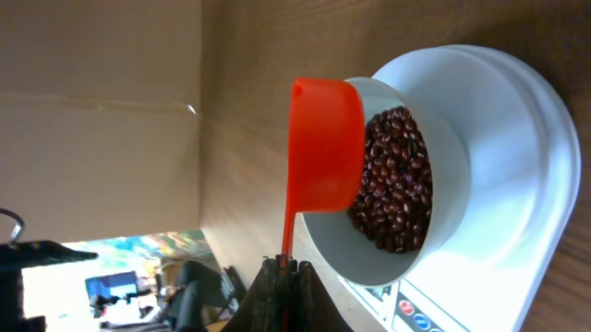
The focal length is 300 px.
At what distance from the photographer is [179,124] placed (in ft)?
2.941

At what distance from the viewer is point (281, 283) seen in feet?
0.255

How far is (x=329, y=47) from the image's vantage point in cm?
32.9

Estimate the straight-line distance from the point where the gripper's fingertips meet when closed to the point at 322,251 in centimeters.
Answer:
11.6

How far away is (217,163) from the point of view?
2.508 ft

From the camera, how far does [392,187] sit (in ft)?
0.621

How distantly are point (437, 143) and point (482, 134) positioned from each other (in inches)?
1.37

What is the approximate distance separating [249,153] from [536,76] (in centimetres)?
45.7

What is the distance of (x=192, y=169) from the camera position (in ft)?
3.126

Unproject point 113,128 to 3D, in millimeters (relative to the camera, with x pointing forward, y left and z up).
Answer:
(822, 496, 102)

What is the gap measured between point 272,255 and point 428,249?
0.378 meters

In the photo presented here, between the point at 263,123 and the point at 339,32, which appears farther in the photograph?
the point at 263,123

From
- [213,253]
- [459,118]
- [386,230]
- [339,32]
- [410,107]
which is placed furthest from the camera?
[213,253]

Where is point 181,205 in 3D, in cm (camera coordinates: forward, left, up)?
(96.8, 36.0, -12.9)

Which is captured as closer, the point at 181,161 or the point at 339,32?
the point at 339,32

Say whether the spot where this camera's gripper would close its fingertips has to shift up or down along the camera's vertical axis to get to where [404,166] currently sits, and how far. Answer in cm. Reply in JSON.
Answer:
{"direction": "up", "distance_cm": 3.4}

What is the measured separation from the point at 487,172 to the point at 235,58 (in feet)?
1.814

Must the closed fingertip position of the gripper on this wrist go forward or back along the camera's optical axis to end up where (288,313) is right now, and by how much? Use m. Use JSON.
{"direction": "back", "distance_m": 0.020}

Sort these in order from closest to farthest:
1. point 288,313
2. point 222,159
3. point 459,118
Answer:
point 288,313 < point 459,118 < point 222,159

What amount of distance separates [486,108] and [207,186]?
806mm

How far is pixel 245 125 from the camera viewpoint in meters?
0.572

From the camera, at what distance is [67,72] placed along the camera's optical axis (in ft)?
2.436

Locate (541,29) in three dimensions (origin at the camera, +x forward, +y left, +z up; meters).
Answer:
(0.161, -0.135, 0.074)

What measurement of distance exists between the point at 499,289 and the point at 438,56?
13.4 centimetres

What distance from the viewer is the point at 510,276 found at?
158 millimetres

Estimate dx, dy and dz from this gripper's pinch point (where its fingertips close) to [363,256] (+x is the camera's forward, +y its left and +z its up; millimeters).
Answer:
(102, -46, -25)

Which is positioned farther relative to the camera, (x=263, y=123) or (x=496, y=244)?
(x=263, y=123)
